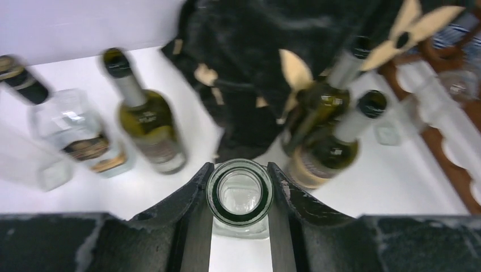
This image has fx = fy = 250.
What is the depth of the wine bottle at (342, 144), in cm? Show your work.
Real span ≈ 5.9 cm
Endpoints: (327, 123), (354, 159)
Span in pixels = √((354 - 327)² + (159 - 123)²) = 45 px
Depth = focal length · real span / span in pixels = 250 · 5.9 / 45 = 32.8 cm
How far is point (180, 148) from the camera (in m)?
0.426
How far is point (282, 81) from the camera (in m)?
0.387
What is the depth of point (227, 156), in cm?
49.4
